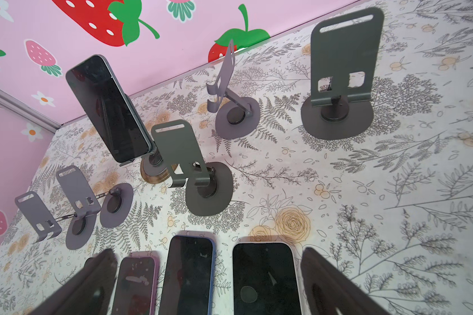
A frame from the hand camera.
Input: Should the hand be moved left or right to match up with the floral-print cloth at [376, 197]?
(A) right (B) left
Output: (A) right
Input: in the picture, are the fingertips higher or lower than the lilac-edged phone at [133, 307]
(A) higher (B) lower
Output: (A) higher
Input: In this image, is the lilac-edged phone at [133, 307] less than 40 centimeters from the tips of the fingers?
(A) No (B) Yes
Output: (B) Yes
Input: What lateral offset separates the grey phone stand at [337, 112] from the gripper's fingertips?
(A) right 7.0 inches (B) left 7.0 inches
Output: (A) right 7.0 inches
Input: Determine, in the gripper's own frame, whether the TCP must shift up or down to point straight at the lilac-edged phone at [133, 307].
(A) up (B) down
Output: (B) down
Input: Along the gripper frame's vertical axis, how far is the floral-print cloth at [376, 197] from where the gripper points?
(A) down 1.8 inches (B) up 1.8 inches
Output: (A) down 1.8 inches
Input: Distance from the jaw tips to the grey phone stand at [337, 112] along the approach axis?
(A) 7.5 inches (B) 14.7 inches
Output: (A) 7.5 inches
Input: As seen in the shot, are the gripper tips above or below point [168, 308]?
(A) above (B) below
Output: (A) above
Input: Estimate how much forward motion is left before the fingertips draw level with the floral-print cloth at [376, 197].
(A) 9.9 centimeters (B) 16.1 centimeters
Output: (A) 9.9 centimeters
